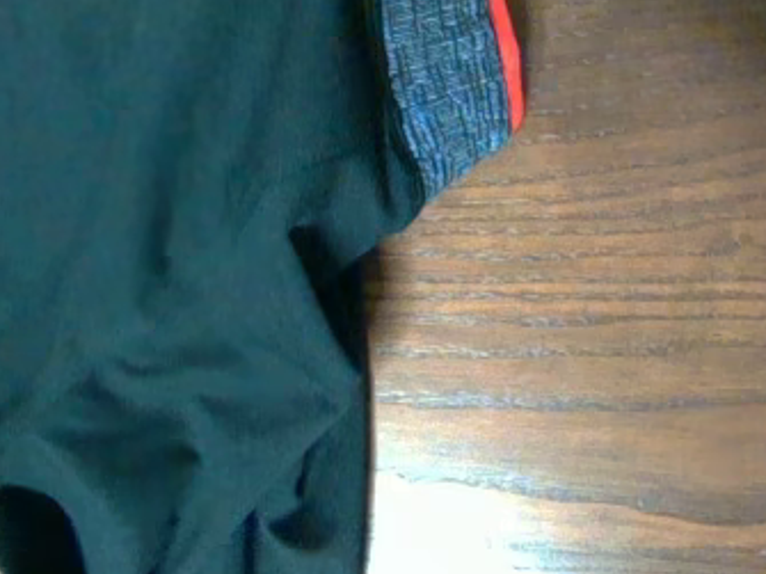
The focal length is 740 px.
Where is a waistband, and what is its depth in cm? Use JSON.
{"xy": [453, 62], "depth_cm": 21.5}
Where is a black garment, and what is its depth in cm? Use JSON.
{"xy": [33, 179], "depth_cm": 28.0}
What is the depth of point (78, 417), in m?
0.285
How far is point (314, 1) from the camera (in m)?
0.239
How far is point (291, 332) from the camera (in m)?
0.257
